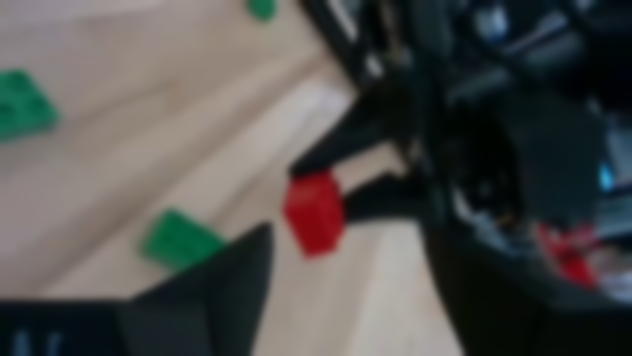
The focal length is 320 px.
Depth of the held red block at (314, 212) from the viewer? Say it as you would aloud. Fifteen centimetres.
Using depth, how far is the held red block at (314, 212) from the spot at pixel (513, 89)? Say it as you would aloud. Thirteen centimetres.
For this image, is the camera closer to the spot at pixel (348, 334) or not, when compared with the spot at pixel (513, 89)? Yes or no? No.
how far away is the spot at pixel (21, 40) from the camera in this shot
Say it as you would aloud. Twenty centimetres.
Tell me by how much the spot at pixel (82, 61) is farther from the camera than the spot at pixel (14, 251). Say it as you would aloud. Six centimetres.
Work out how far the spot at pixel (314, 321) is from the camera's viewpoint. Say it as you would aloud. Thirty centimetres.
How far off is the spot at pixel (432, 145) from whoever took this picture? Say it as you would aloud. Eighteen centimetres.
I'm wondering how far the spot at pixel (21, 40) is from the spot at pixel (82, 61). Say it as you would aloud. Three centimetres.
